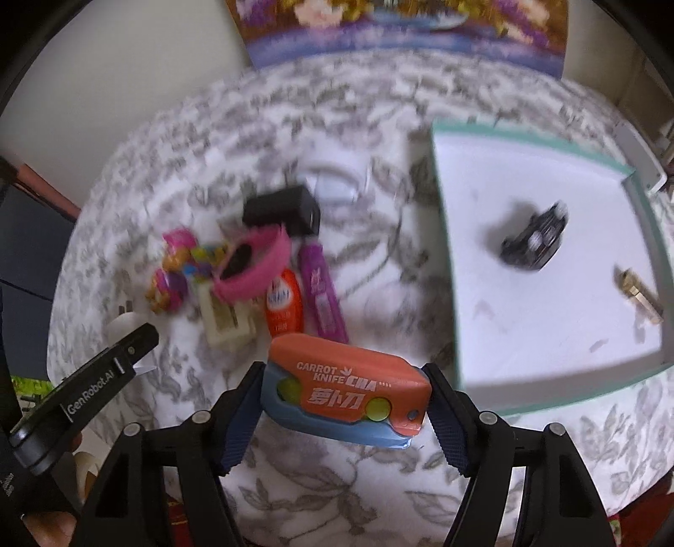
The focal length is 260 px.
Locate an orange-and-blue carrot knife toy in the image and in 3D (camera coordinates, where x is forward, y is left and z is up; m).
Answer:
[349,389], at (0.094, -0.003, -0.035)

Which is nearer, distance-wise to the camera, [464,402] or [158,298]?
[464,402]

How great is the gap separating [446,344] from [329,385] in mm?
103

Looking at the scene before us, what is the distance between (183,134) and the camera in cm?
31.7

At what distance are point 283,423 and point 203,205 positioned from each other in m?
0.25

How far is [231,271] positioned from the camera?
17.3 centimetres

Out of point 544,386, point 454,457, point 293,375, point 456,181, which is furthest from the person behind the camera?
point 456,181

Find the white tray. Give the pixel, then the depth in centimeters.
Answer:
(527, 295), 15.6 centimeters

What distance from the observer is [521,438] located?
0.06 metres

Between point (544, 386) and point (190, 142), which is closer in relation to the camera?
point (544, 386)

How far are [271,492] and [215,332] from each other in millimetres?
134

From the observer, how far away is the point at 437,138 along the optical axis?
0.631ft

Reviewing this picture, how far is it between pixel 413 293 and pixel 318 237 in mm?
87

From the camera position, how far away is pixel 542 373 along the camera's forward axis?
140 millimetres

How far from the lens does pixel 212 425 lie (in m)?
0.07

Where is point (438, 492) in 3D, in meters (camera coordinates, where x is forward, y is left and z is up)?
(0.134, -0.068, -0.138)

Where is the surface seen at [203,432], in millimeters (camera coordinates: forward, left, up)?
(65, 44, -43)

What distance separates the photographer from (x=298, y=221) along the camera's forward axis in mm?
179

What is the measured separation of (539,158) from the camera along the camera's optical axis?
0.18m
